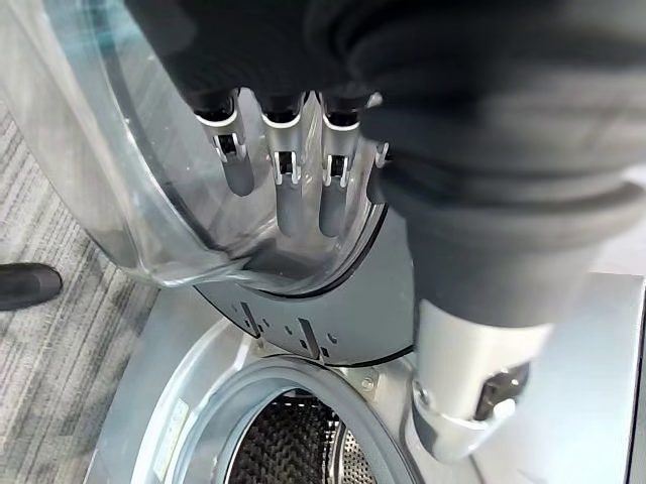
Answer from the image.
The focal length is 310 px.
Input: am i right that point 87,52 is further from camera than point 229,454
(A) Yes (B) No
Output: B
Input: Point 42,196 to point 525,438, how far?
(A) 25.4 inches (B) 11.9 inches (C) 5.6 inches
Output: A
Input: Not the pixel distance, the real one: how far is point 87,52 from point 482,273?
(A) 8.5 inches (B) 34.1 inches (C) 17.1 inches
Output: A
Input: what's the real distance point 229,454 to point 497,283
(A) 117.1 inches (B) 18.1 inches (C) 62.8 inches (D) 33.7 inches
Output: B
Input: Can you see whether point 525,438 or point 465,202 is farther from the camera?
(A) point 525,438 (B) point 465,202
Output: A
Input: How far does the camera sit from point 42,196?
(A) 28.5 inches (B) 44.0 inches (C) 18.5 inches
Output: C
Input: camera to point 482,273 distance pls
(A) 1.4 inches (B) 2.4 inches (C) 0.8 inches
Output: B
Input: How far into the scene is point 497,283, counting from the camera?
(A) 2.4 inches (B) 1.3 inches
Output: A
